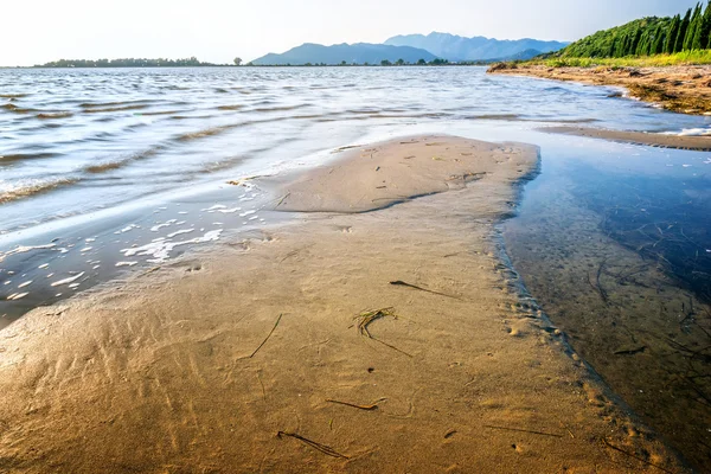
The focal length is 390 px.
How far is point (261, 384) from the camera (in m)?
2.148
